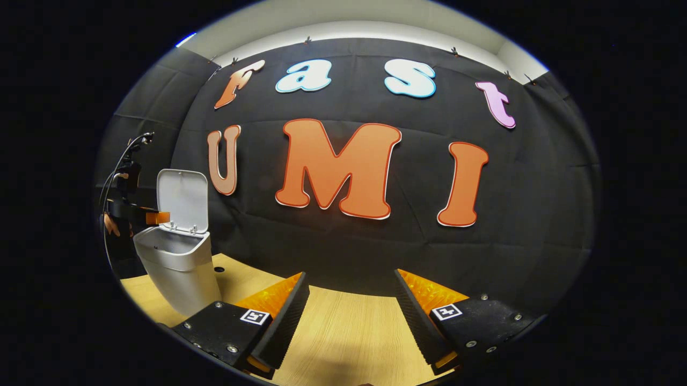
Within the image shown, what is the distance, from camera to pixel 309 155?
48.6cm

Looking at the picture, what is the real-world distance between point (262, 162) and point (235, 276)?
21.43 inches

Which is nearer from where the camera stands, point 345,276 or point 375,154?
point 375,154

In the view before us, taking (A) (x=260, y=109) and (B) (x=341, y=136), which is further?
(A) (x=260, y=109)

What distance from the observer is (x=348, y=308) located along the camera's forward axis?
1.588 feet

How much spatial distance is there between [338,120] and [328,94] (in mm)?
131

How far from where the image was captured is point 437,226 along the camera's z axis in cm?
45.8

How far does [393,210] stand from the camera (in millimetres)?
474

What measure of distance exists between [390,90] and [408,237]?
1.743ft

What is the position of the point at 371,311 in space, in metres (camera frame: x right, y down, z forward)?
(0.094, 0.454, 0.472)

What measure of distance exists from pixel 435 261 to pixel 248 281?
2.326ft

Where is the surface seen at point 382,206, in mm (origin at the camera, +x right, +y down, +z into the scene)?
(107, 30, 474)

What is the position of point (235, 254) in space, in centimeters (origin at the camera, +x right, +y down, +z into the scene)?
(-51.3, 30.9, 64.8)

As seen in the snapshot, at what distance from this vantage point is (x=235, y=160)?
53.1 cm

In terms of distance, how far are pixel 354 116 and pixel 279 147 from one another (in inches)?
10.45

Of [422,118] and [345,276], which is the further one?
[345,276]

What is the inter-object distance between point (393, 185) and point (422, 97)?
347mm

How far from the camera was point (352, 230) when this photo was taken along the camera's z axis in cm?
50.3

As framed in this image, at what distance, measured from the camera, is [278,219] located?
21.48 inches

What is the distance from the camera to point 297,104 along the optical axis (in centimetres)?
49.3

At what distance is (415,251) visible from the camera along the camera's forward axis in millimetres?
485
